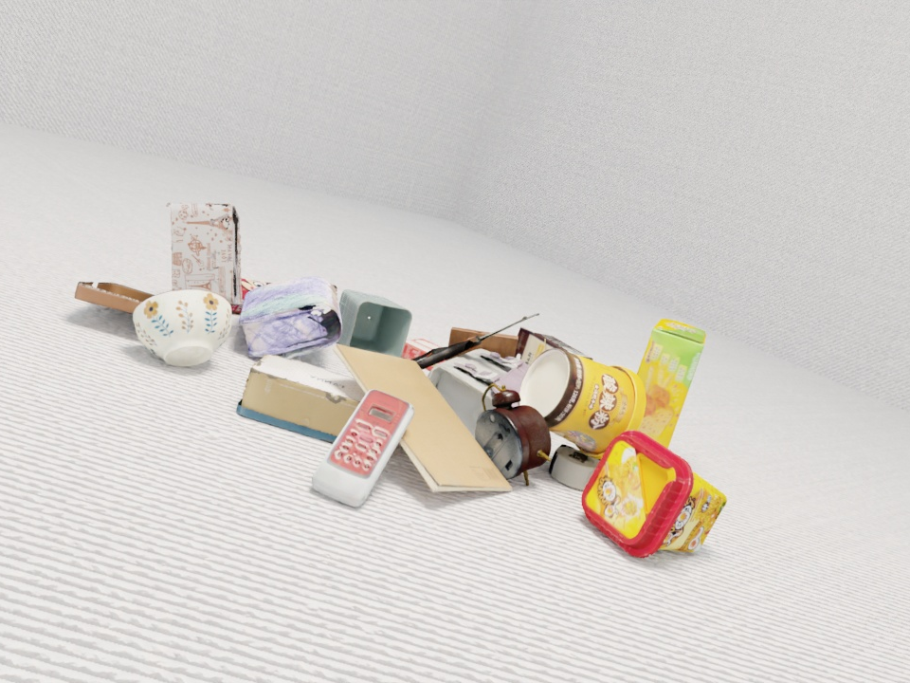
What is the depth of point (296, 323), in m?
1.19
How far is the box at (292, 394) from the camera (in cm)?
98.5
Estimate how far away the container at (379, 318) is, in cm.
135.3
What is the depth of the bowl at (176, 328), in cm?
103.0
